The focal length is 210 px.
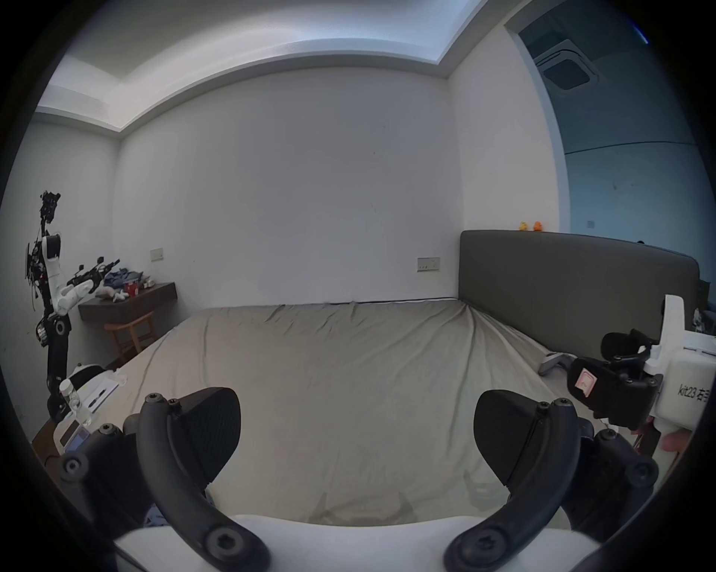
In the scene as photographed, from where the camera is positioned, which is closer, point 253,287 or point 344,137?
point 344,137

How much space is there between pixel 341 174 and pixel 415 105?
0.813 metres

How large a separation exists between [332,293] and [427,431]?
3.670 ft

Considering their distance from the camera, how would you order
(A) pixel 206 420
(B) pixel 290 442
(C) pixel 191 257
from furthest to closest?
(C) pixel 191 257 → (B) pixel 290 442 → (A) pixel 206 420

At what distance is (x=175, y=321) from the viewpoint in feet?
4.505

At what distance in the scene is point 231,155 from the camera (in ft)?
3.726

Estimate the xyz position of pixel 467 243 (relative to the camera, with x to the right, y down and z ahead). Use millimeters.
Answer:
(742, -294, 1301)

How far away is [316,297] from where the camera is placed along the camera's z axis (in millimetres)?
1447

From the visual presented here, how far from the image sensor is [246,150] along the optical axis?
3.750 feet

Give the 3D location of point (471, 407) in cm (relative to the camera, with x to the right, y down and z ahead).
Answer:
(32.3, 34.5, 49.0)

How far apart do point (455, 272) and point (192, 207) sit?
2.038 metres

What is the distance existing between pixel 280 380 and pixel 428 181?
1461mm

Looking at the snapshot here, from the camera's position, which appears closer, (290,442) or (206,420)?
(206,420)

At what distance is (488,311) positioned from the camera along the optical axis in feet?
3.662

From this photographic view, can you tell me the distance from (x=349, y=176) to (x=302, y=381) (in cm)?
121.9

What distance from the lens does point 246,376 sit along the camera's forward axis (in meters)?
0.660

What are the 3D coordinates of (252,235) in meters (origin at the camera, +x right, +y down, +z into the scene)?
(-0.719, -0.352, 1.300)

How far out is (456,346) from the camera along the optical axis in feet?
2.688

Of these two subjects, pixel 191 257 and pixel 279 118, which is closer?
pixel 279 118

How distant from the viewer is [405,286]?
148.4cm

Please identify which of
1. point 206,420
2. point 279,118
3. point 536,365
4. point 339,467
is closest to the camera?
point 206,420

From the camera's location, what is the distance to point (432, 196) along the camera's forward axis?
1.342m

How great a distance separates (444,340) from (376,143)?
1289 mm
